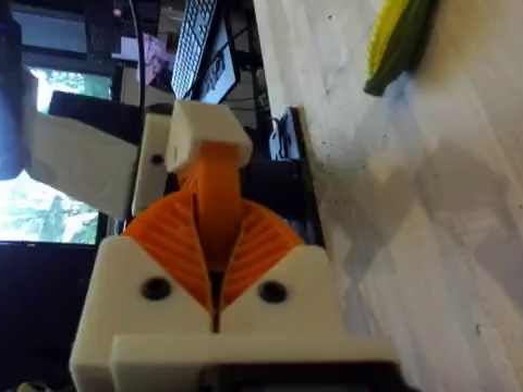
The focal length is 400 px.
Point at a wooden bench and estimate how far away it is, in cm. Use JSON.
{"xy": [461, 218], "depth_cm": 24.2}
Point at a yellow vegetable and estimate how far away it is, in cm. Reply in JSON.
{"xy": [400, 39], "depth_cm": 28.3}
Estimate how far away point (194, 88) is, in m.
0.989
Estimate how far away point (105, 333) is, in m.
0.127
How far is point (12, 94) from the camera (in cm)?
28.5
